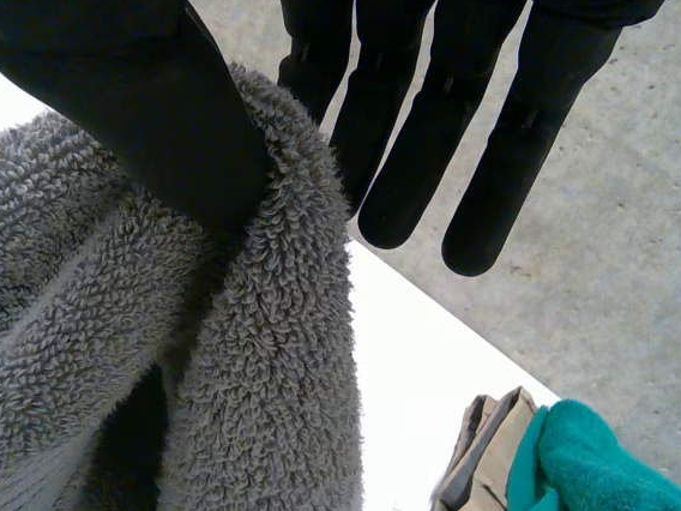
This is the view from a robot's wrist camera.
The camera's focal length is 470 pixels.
Could you work out the distance between the beige cloth seen at x=474, y=498 and the teal cloth seen at x=594, y=479?
A) 13.7 cm
B) 7.1 cm
C) 3.7 cm
B
For this image, determine the depth of the beige cloth seen at x=474, y=498.
A) 7.7 cm
B) 29.9 cm
C) 58.9 cm
D) 15.2 cm
B
Is the surface at x=576, y=307 nearer the camera than the teal cloth seen at x=594, y=479 is?
A) Yes
B) No
B
